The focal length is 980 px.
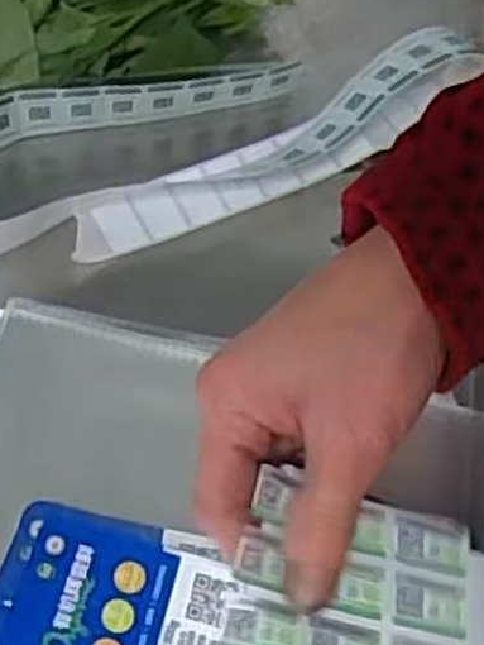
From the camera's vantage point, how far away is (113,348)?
1.517 feet

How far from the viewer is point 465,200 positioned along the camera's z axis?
0.314m

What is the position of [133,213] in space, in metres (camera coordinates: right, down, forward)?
(-0.058, -0.058, 0.514)

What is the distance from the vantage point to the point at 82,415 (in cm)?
44.3

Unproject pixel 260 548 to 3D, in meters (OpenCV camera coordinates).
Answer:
(0.005, 0.072, 0.325)

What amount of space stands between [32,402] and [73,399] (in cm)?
1.9

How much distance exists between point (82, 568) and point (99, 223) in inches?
7.22

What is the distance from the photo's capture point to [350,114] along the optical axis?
521mm

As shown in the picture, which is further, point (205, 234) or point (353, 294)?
point (205, 234)

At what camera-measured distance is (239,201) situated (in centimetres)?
52.3

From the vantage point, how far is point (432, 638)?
335 millimetres

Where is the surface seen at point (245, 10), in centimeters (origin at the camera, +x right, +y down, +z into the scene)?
(0.2, -18.4, 56.8)

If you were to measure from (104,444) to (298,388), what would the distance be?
0.506ft

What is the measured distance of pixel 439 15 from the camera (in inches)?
24.63

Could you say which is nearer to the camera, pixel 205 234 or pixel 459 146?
pixel 459 146

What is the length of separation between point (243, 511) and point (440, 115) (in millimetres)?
145

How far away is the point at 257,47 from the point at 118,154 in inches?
4.44

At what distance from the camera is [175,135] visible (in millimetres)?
562

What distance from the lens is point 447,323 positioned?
1.037 feet

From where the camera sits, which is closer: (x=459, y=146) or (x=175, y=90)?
(x=459, y=146)

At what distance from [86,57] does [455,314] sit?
28.6cm
